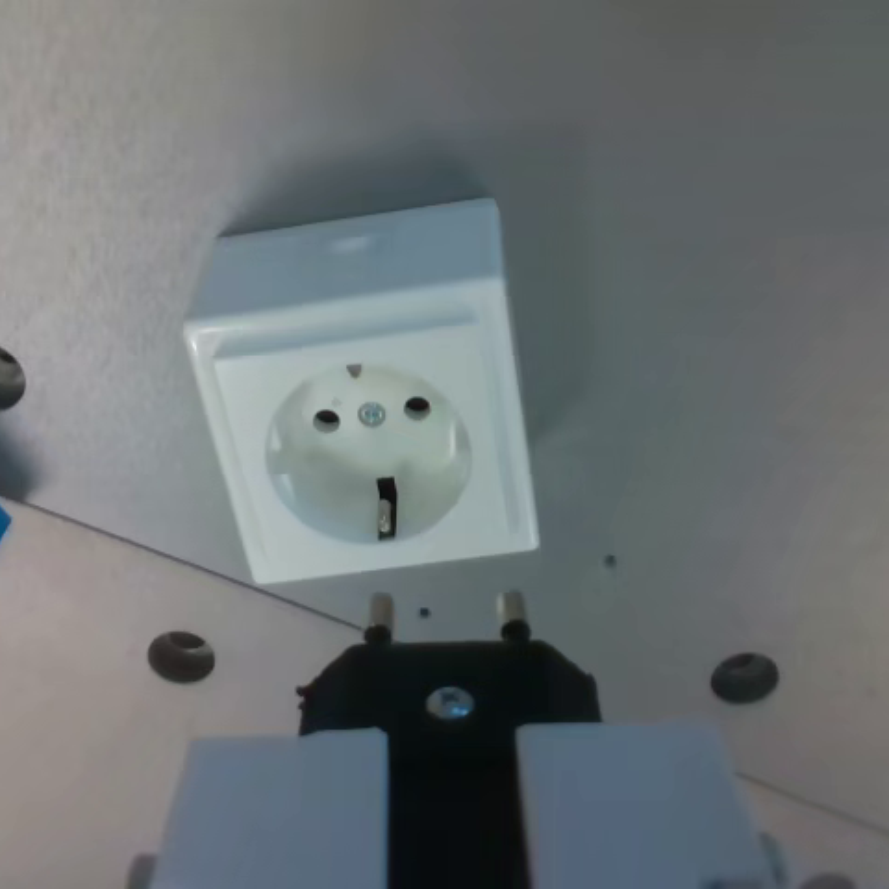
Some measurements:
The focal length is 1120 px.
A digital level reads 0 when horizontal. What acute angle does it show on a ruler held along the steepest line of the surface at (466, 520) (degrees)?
6
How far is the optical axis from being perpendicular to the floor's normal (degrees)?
61
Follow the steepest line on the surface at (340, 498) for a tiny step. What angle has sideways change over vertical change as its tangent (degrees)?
20
